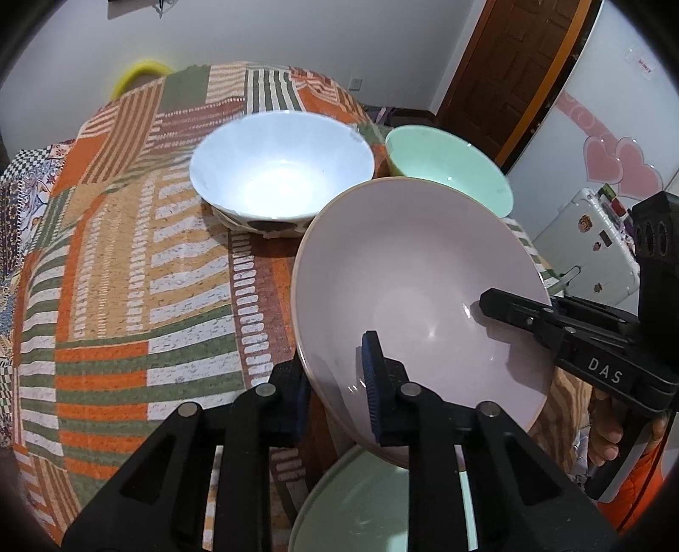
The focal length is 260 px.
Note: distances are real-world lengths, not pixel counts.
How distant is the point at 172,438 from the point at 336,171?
21.2 centimetres

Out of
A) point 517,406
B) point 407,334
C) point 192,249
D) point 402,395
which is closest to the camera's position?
point 402,395

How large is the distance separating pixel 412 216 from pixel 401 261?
3.0cm

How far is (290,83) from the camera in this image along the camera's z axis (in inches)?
17.44

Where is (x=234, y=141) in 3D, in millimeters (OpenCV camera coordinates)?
(-92, -118, 195)

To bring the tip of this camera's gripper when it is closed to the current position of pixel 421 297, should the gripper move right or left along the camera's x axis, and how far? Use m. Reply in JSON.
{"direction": "right", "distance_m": 0.053}

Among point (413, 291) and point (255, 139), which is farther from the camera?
point (255, 139)

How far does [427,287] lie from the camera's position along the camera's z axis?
0.16 metres

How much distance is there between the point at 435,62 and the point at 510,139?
3.590ft

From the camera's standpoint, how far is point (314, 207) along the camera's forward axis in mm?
207

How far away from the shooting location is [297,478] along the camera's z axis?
4.65 inches

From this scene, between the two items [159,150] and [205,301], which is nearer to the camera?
[205,301]

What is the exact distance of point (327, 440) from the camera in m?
0.13

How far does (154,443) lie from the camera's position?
4.6 centimetres

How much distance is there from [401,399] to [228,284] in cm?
14.1

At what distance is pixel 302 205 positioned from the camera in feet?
0.68

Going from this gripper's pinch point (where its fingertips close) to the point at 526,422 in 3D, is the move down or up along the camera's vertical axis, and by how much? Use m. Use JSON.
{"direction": "down", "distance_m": 0.037}

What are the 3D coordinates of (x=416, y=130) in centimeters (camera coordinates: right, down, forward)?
(8.6, -16.1, 25.1)

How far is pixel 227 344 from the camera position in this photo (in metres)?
0.15

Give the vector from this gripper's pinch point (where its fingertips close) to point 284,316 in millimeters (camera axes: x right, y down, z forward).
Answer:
(-35, -8, 34)

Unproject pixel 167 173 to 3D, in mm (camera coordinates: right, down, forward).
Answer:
(-183, -108, 218)

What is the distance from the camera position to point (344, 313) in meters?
0.14

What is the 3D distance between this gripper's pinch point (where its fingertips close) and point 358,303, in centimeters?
2.6

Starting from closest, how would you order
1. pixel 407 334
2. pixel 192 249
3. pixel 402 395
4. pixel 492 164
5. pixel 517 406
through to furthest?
pixel 402 395, pixel 517 406, pixel 407 334, pixel 192 249, pixel 492 164

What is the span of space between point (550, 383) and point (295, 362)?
135 mm

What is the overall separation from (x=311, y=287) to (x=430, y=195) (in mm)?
96
